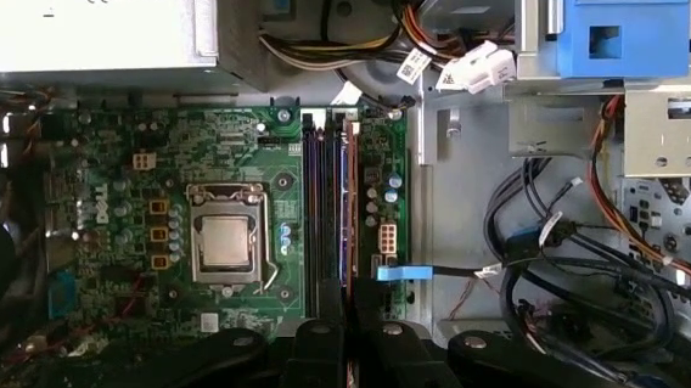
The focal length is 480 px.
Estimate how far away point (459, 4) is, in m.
0.241
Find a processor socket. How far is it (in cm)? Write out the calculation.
Location: (228, 213)
Endpoints: (226, 184), (230, 283)
Size in pixels = sqrt((230 - 226)^2 + (283 - 184)^2) = 99 px
True size ≈ 6.6 cm
Depth = focal length * true size / size in pixels = 480 * 6.6 / 99 = 32.0 cm
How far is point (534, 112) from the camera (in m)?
0.270
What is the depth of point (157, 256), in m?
0.314
